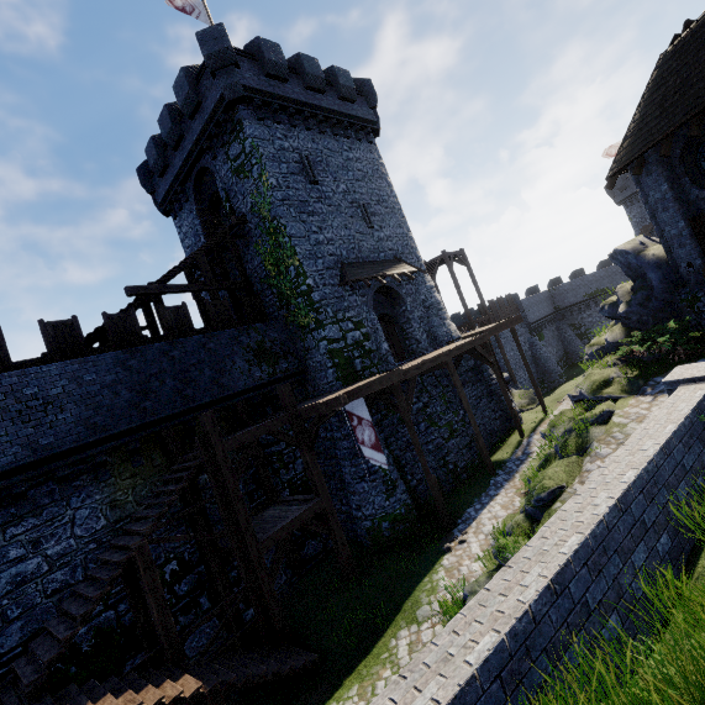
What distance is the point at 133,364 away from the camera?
13.3 m

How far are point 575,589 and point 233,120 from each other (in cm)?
2077

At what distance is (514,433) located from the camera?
21384mm

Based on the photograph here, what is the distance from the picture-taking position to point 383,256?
2161cm

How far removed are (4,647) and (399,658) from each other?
9675mm

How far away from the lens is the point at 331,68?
2180 cm

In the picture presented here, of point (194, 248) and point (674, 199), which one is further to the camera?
point (194, 248)

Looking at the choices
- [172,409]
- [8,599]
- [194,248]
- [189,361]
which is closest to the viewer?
[8,599]

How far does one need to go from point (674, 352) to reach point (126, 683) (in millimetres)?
19576

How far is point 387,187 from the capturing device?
23.7 m

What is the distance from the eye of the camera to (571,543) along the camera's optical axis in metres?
4.07

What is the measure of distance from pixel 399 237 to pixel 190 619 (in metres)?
20.1

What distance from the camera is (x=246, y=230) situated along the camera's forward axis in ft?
63.5

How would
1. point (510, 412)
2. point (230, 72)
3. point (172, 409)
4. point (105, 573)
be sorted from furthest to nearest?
point (510, 412), point (230, 72), point (172, 409), point (105, 573)

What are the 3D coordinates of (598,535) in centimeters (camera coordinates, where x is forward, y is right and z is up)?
(422, 253, -188)

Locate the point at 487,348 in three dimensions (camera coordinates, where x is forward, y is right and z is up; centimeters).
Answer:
(2077, 699, 23)

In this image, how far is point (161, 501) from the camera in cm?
1038

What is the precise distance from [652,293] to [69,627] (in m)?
21.7

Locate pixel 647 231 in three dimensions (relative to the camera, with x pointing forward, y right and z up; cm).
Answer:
(4629, 3430, 1418)

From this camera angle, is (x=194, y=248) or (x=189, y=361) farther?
(x=194, y=248)

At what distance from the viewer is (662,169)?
14.5m

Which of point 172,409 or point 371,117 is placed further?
point 371,117

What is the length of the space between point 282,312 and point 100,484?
10.0 m
